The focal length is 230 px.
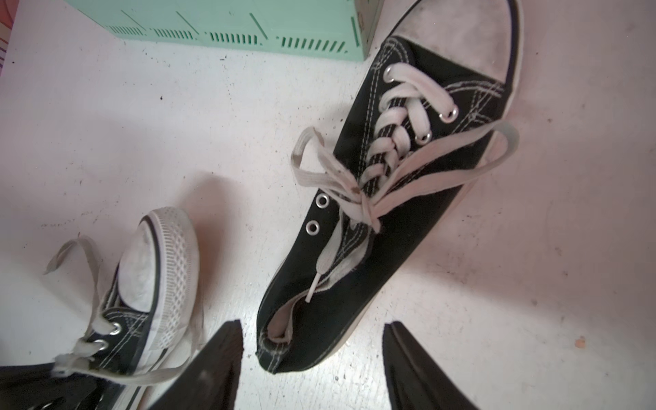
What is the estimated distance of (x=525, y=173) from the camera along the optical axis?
0.144m

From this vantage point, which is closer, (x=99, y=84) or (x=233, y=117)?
(x=233, y=117)

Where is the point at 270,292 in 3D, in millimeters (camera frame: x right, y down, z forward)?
(-31, 55, 154)

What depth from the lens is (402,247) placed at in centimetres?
13.6

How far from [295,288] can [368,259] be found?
51 mm

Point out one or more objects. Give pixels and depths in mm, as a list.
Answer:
- green file holder (248,28): 188 mm

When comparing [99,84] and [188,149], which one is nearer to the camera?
[188,149]

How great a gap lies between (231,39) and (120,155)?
18.3cm

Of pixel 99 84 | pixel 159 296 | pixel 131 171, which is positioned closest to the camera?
pixel 159 296

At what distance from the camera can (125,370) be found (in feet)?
0.575

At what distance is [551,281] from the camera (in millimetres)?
136

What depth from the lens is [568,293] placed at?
0.436ft

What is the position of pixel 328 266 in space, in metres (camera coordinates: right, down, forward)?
(0.008, 0.037, 0.149)

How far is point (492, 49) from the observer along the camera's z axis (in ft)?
0.403

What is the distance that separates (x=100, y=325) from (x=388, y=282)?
220 mm

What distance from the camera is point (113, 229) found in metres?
0.260

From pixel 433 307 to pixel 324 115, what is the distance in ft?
0.510

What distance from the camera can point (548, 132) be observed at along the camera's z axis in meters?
0.142
